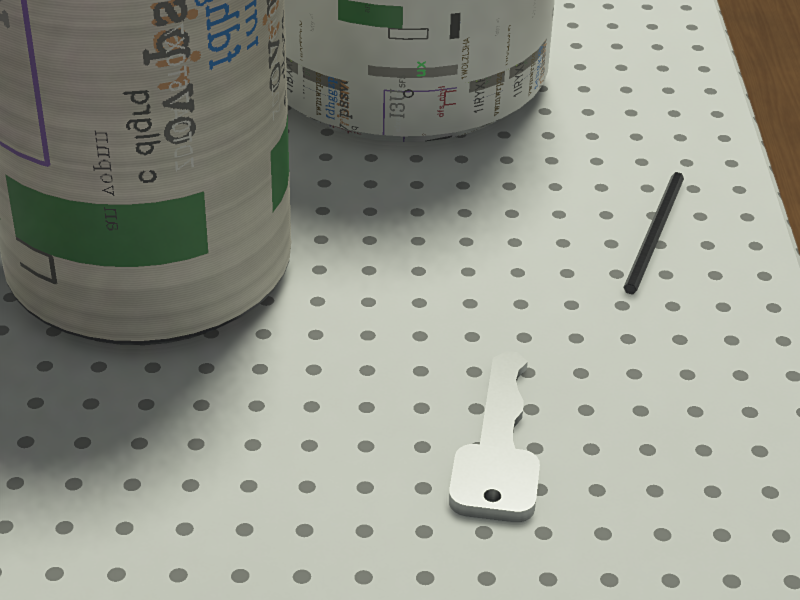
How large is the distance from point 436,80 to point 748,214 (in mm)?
94

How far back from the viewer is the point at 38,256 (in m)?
0.373

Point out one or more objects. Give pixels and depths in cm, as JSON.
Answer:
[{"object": "key", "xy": [497, 455], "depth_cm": 35.6}]

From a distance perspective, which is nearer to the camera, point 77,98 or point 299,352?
point 77,98

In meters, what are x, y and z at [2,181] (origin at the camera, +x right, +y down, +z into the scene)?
(-0.093, -0.028, 0.367)

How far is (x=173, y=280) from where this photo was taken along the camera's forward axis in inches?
14.64

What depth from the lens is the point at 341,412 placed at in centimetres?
37.1

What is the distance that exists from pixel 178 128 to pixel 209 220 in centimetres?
2.8

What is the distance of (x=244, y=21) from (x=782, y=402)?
0.155 meters

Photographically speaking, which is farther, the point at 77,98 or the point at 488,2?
the point at 488,2

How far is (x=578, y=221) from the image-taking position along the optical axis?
16.97 inches

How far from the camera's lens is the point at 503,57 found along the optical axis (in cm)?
44.5

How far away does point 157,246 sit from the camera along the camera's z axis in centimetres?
36.4

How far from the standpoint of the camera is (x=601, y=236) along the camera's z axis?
426 mm

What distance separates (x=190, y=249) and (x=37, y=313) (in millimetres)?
47

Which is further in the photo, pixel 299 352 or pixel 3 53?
pixel 299 352

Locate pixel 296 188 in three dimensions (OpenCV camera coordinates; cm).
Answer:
(-2.9, -3.1, 44.0)

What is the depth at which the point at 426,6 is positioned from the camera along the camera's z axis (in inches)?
16.71
